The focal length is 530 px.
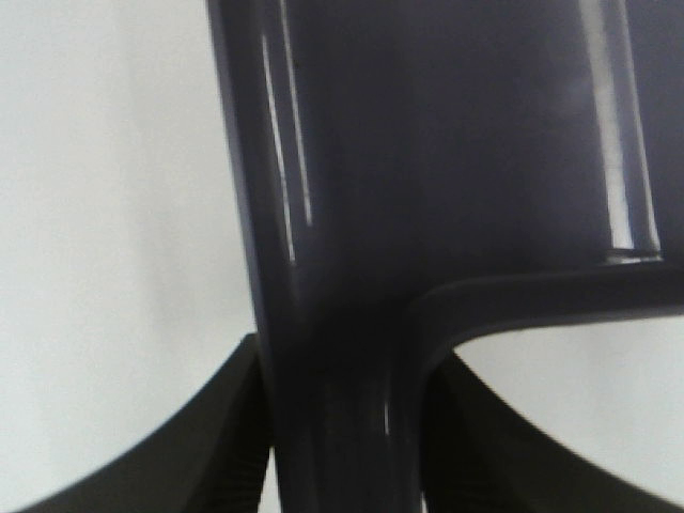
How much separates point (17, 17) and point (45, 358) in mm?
114

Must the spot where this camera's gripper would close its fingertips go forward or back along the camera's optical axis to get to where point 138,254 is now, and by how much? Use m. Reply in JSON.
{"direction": "forward", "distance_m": 0.060}

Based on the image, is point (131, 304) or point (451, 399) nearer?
point (451, 399)

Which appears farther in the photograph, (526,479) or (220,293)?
(220,293)

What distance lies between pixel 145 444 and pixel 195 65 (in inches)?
5.05

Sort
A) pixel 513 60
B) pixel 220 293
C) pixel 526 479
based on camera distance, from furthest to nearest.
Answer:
1. pixel 220 293
2. pixel 513 60
3. pixel 526 479

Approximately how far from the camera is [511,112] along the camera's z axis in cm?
14.5

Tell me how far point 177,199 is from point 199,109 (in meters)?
0.031

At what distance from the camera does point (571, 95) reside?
14.6 cm

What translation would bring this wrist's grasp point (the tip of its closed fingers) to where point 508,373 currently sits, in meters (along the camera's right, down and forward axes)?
(0.059, 0.017, 0.064)

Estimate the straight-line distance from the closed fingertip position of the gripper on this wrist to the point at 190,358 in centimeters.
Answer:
8.4

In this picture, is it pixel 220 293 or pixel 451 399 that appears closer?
pixel 451 399

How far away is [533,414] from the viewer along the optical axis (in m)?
0.187

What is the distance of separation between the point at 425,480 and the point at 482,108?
0.311ft

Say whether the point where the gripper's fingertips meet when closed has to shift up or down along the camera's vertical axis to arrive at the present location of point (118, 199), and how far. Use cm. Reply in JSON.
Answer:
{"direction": "up", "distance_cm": 4.3}

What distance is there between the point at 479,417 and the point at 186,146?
130 mm

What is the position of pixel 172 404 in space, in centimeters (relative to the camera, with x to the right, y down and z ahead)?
(-5.9, 6.1, 18.8)

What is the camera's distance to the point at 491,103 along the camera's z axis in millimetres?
145

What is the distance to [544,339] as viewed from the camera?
0.182m

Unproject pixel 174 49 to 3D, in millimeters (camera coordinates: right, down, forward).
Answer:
(-53, -59, 170)

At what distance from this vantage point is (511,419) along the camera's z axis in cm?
8.3

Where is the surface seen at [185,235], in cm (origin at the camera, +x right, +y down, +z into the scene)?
(-5.2, 0.1, 17.9)

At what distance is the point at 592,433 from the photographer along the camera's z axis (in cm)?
18.7

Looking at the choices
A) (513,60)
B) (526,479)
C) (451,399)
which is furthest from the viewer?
(513,60)

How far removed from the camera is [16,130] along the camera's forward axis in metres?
0.175

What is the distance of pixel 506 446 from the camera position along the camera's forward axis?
0.074 meters

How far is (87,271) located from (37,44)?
75 mm
